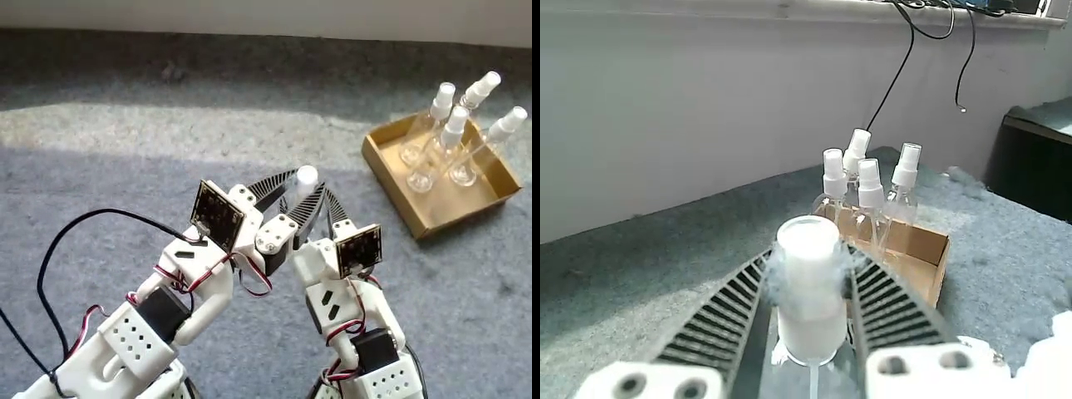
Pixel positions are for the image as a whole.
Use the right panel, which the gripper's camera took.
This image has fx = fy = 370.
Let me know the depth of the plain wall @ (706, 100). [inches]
19 in

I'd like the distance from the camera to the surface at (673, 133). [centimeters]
47 cm

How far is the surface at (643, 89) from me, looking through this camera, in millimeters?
429 mm

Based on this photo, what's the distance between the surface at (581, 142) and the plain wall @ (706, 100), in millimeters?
153 mm

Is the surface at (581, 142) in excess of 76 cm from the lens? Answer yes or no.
No

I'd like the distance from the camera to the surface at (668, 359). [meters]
0.08 m

